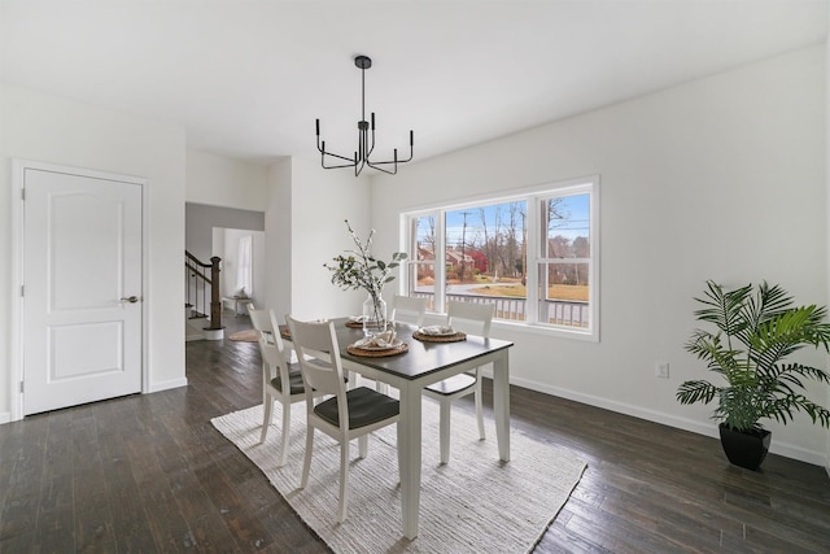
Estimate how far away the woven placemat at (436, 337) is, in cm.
240.0
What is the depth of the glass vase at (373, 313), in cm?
248.8
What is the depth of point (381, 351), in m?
2.021
